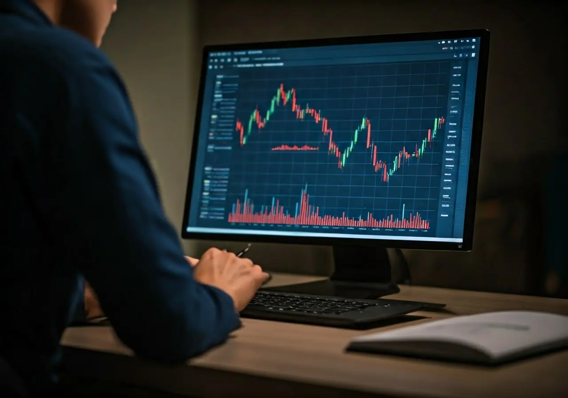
**Where along the depth axis is the spot at 70,243, counting from the camera (feet)? Answer in a sentence.**
The spot at 70,243 sits about 4.3 ft away.

**distance camera the black keyboard at pixel 324,310
Use feet. Tell me briefly.**
Close to 5.2 ft.

**Distance of the monitor stand at pixel 353,276 relative to the computer monitor at pixel 341,145 (feet)? Tell me briefly.**
0.8 ft

**Is distance camera to the monitor stand at pixel 353,276 smaller than 4.6 ft? Answer yes or no.**
no

**Looking at this photo, what's the depth of the computer monitor at pixel 341,145 (feet)? Tell me briefly.**
Around 6.0 ft.

**How far is the spot at 267,71 from the black keyboard at pixel 324,310 (feet)? Answer in a sentence.**
My estimate is 1.8 ft.

